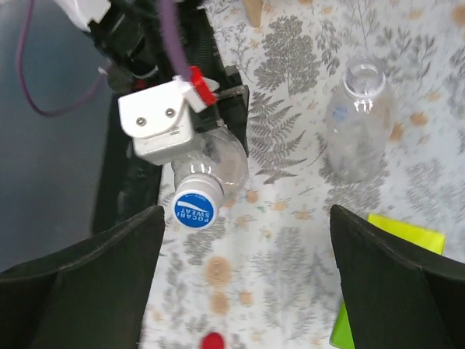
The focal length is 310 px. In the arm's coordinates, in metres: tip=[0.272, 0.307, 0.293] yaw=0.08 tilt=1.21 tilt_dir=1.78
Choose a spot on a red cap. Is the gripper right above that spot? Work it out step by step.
Red cap: pixel (213, 343)
Spot straight below the gripper: (316, 250)
Error right in the image ≈ -0.139 m
Error up in the image ≈ -0.116 m
Image right, in the arm's axes = (cos(yaw), sin(yaw)) = (cos(0.08), sin(0.08)) = (0.997, 0.080)
Image up, in the arm's axes = (-sin(yaw), cos(yaw)) = (-0.080, 0.997)
Move = error right × image right + error up × image up = -0.139 × (0.997, 0.080) + (-0.116) × (-0.080, 0.997) = (-0.129, -0.127) m
Target = tip + move = (0.272, 0.307) + (-0.129, -0.127) = (0.143, 0.180) m
Distance to move = √((-0.129)² + (-0.127)²) = 0.181 m
Lined up (within 0.02 m)? 0.181 ≥ 0.02, so no
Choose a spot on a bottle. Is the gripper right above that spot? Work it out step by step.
Bottle: pixel (211, 174)
Spot straight below the gripper: (316, 250)
Error right in the image ≈ -0.039 m
Error up in the image ≈ 0.036 m
Image right, in the arm's axes = (cos(yaw), sin(yaw)) = (cos(0.08), sin(0.08)) = (0.997, 0.080)
Image up, in the arm's axes = (-sin(yaw), cos(yaw)) = (-0.080, 0.997)
Move = error right × image right + error up × image up = -0.039 × (0.997, 0.080) + 0.036 × (-0.080, 0.997) = (-0.042, 0.033) m
Target = tip + move = (0.272, 0.307) + (-0.042, 0.033) = (0.230, 0.340) m
Distance to move = √((-0.042)² + 0.033²) = 0.053 m
Lined up (within 0.02 m)? 0.053 ≥ 0.02, so no
